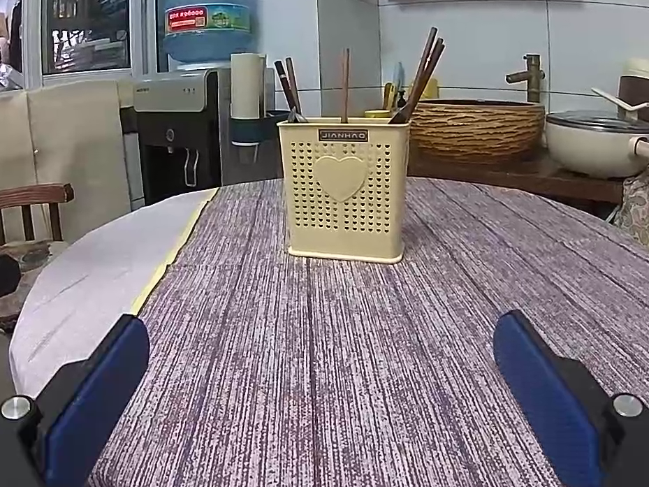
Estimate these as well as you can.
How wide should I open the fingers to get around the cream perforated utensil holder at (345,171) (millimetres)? around 134 mm
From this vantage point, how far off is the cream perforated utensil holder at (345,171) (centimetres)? around 46.0 cm
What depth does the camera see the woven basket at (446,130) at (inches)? around 39.1 in
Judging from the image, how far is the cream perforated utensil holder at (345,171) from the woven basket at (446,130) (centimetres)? around 61.3 cm
